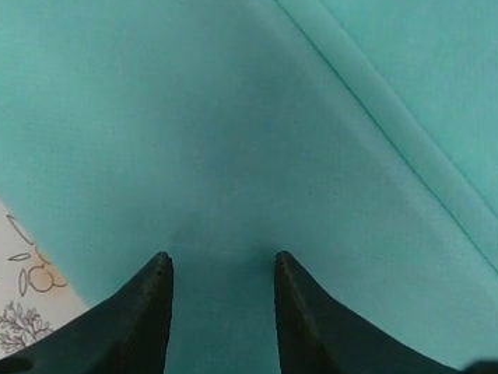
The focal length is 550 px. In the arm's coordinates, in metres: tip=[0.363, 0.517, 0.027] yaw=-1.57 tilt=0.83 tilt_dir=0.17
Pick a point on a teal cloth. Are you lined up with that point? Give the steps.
Teal cloth: at (221, 59)
Spot straight below the gripper: (224, 260)
Gap right in the picture ≈ -0.001 m
Gap up in the picture ≈ 0.056 m
Picture right, in the arm's axes = (cos(yaw), sin(yaw)) = (cos(-1.57), sin(-1.57)) = (0.001, -1.000)
Picture up, in the arm's axes = (-sin(yaw), cos(yaw)) = (1.000, 0.001)
Move = gap right × picture right + gap up × picture up = -0.001 × (0.001, -1.000) + 0.056 × (1.000, 0.001) = (0.056, 0.001) m
New position = tip + move = (0.363, 0.517) + (0.056, 0.001) = (0.419, 0.518) m
Distance to move = √(0.056² + 0.001²) = 0.056 m
Lined up (within 0.02 m)? 0.056 ≥ 0.02, so no
